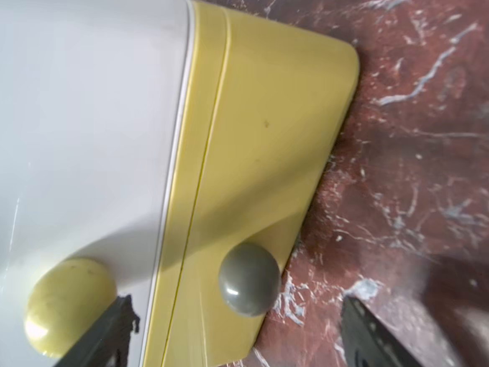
the grey knob span across = 1.1 in
